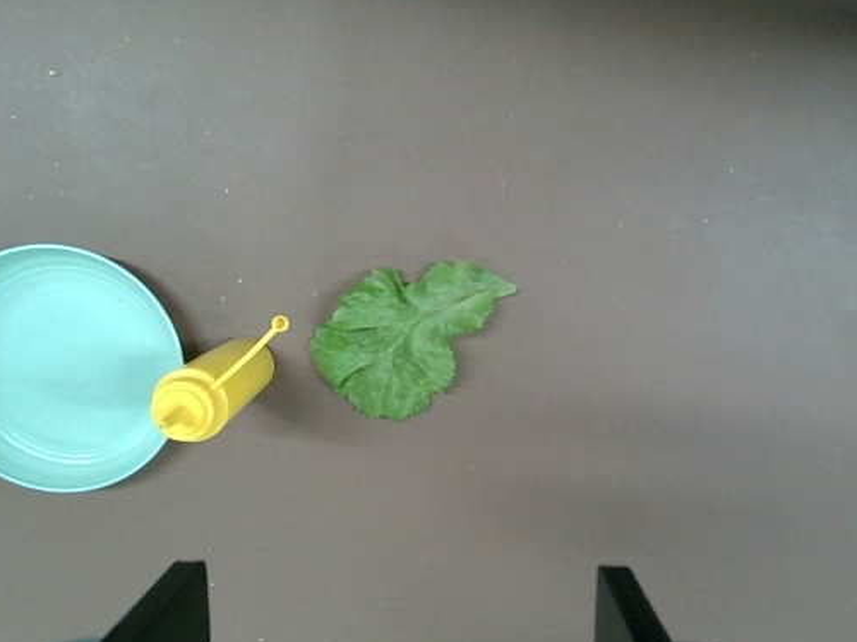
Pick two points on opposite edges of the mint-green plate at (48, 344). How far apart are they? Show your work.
Actual size ≈ 19.7 cm
Edges: (22, 485), (77, 249)
Size in pixels = √((77 − 22)² + (485 − 249)²) = 242 px
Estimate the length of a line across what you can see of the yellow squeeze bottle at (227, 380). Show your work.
Actual size ≈ 4.4 cm
Edges: (210, 351), (243, 408)
Size in pixels = √((243 − 210)² + (408 − 351)²) = 66 px
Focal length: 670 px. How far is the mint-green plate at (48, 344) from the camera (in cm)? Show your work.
Distance = focal length × actual size ÷ size in pixels = 670 × 19.7 ÷ 242 = 54.5 cm
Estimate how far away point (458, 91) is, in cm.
52.6
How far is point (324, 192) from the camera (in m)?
0.531
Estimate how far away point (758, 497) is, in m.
0.590
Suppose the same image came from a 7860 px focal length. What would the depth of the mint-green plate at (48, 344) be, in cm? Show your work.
Distance = focal length × actual size ÷ size in pixels = 7860 × 19.7 ÷ 242 = 639.8 cm
